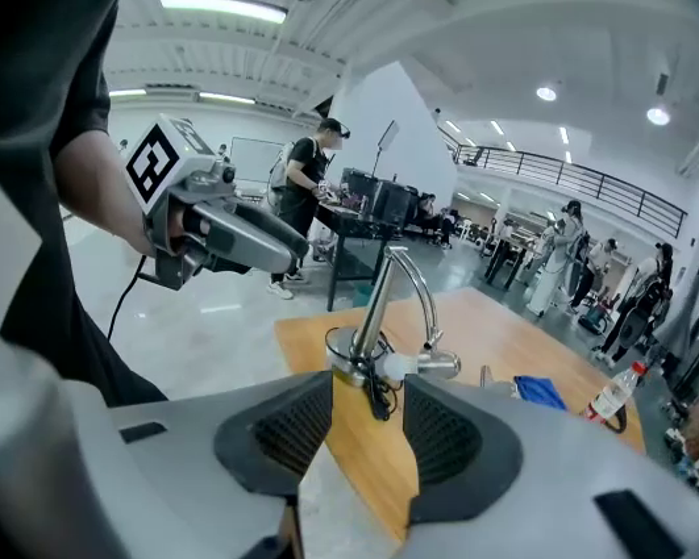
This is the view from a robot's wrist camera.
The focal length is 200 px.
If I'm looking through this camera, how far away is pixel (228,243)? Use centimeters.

about 16.4 centimeters

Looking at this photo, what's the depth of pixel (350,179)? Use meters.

about 2.764 meters

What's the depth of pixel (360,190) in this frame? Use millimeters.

about 2877 millimeters

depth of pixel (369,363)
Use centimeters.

about 35.1 centimeters

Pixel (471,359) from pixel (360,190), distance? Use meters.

about 2.898 meters

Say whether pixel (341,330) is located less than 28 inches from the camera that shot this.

yes

